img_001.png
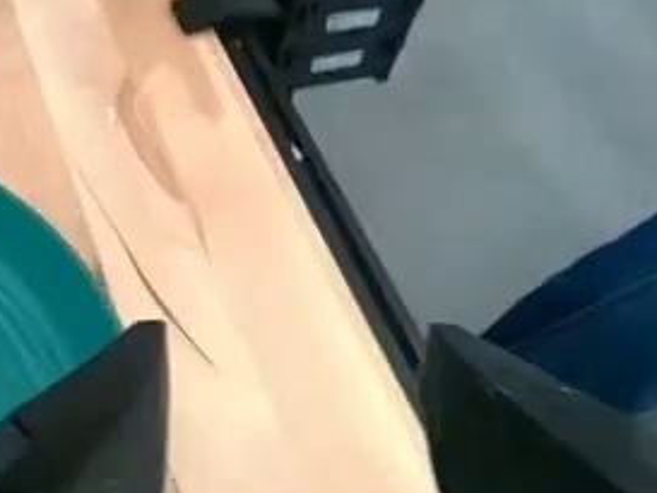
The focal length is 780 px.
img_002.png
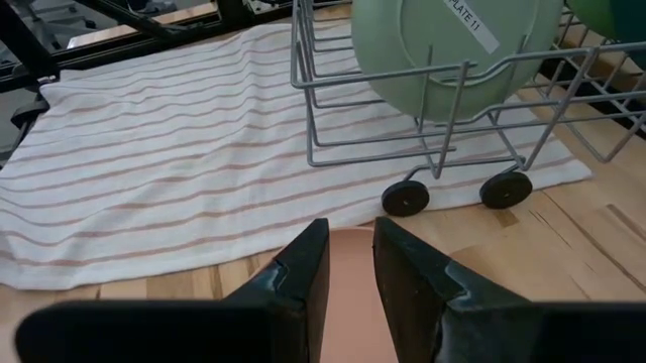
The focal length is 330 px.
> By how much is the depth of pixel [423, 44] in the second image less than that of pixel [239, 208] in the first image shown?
6.8 centimetres.
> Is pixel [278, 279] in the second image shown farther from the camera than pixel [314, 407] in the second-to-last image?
No.
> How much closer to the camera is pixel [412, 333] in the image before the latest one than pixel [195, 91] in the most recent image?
18.2 centimetres.
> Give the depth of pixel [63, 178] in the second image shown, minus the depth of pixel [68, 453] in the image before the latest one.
35.7 centimetres.
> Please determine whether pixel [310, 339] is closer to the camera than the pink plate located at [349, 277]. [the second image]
Yes.
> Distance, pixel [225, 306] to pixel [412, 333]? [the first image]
8.0 centimetres.
